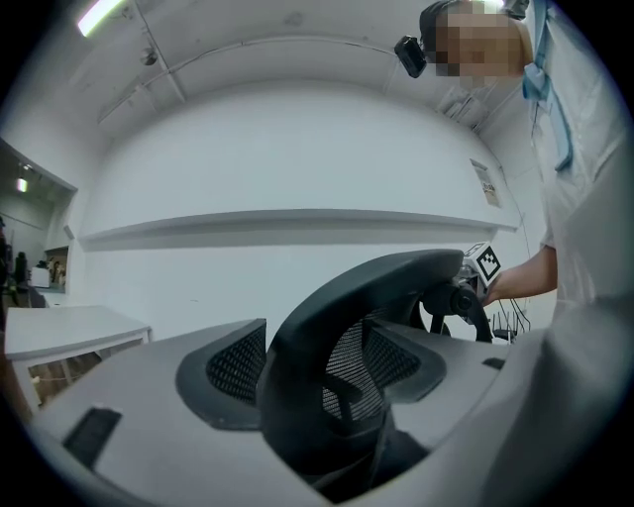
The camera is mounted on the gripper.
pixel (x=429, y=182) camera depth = 0.86 m
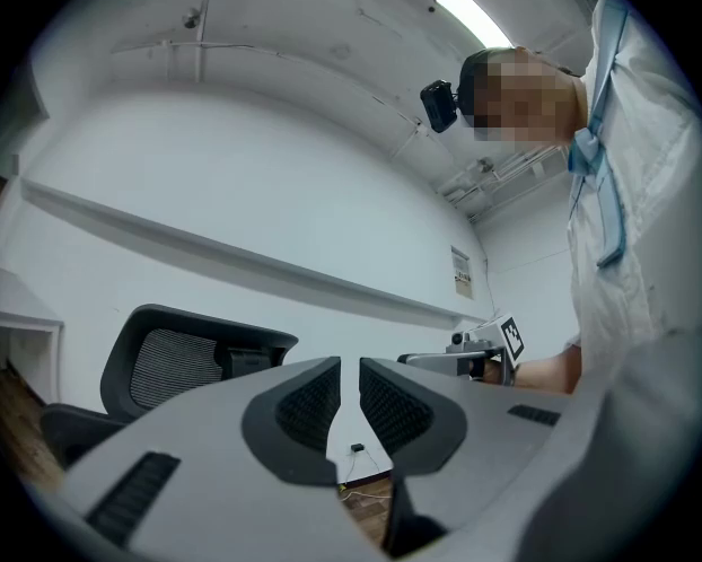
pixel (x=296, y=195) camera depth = 0.95 m
